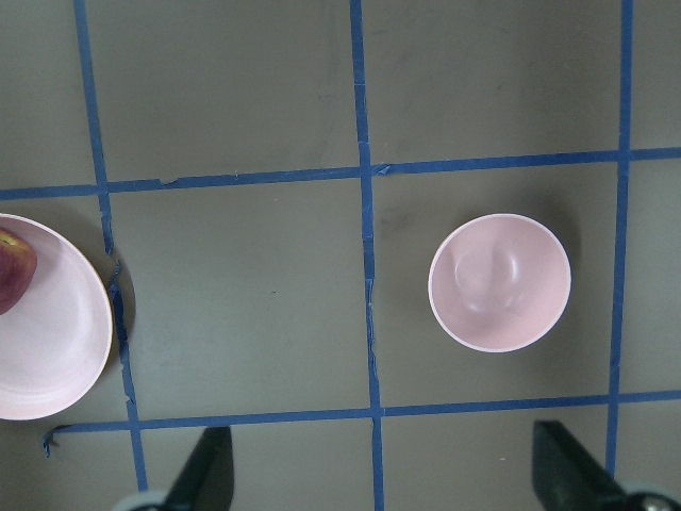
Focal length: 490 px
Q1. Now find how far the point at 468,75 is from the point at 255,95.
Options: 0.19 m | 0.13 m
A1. 0.19 m

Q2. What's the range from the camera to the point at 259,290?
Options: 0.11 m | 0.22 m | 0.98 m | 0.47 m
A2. 0.47 m

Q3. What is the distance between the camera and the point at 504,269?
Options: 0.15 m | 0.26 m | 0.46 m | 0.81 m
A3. 0.46 m

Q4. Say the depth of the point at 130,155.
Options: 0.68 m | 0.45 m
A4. 0.45 m

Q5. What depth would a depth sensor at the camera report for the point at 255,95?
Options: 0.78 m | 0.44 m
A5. 0.44 m

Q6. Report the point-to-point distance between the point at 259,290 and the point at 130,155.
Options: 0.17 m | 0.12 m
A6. 0.17 m

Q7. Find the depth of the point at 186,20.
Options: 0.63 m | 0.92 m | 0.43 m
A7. 0.43 m

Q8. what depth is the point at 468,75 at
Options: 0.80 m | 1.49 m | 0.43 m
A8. 0.43 m

